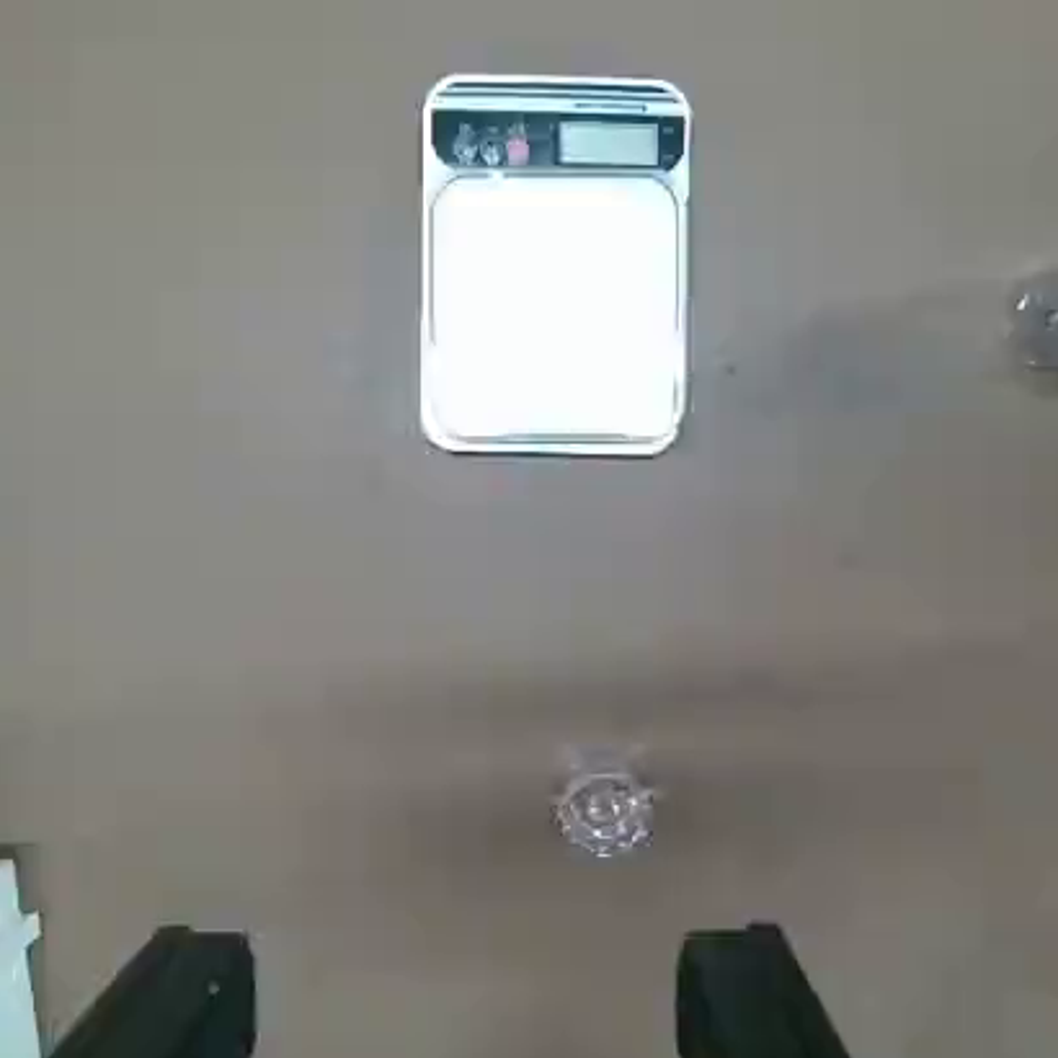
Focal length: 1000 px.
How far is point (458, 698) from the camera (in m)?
0.61
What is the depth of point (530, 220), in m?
0.55
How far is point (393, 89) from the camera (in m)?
0.56
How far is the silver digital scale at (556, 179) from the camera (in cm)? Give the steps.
Physical size ≈ 20.5 cm
Edges: (553, 452), (557, 78)
Size in the image = sqrt((557 - 553)^2 + (452 - 78)^2) = 374 px
Distance = focal length * physical size / size in the image = 1000 * 20.5 / 374 = 54.8 cm
